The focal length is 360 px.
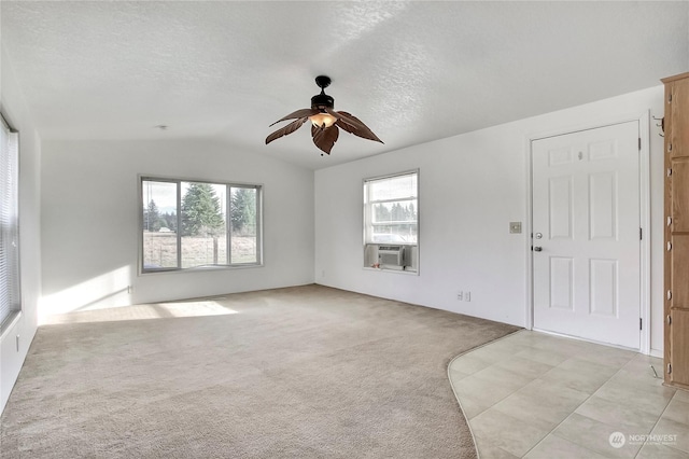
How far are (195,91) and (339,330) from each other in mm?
2937

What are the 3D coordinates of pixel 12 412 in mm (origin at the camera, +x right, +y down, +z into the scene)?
(-2046, 1124, 2197)

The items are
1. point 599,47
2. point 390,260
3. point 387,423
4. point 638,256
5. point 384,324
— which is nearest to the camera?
point 387,423

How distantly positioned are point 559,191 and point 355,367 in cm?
275

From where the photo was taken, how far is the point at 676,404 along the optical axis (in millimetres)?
2264

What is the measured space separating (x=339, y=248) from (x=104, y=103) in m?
4.17

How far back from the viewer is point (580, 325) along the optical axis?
11.7 ft

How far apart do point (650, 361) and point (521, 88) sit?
259 centimetres

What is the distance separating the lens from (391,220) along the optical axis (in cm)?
579

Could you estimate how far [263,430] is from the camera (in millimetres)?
2010

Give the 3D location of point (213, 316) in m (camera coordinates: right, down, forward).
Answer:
(-1.71, 1.13, 4.66)

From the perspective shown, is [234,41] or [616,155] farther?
[616,155]

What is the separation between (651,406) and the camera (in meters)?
2.24

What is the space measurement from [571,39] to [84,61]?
143 inches

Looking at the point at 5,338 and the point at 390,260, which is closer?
the point at 5,338

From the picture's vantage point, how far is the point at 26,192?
11.1ft

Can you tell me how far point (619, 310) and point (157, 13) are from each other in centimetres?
442

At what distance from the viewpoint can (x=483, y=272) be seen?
14.4 ft

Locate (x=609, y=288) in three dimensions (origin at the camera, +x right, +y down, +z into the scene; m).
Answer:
(2.51, 0.55, 3.37)

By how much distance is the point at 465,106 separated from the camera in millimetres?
3758

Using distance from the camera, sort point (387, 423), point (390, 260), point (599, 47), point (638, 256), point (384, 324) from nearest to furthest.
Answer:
point (387, 423) → point (599, 47) → point (638, 256) → point (384, 324) → point (390, 260)

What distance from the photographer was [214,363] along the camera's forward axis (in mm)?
3021

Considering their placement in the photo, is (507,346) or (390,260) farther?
(390,260)
